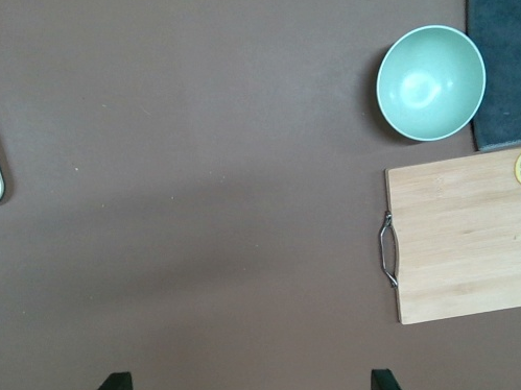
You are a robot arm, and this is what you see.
- i wonder if the blue bowl is wider than 4 in
True or false?
- True.
- What's the camera's distance to the blue bowl?
- The depth at the blue bowl is 20.7 in.
- The cutting board located at x=478, y=234 is how far from the camera?
- The cutting board located at x=478, y=234 is at a depth of 22.7 in.
